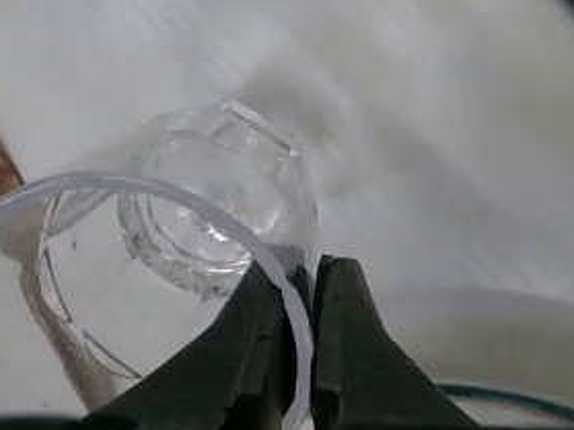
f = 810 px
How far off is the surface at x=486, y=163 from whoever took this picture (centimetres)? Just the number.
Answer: 20.0
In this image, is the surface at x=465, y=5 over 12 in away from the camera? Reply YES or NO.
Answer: NO.
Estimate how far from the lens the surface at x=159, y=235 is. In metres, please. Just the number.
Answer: 0.209
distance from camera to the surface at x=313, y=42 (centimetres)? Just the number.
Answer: 20.4
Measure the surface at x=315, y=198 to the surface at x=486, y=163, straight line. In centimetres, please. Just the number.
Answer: 4.8
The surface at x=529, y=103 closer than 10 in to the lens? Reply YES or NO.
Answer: YES.
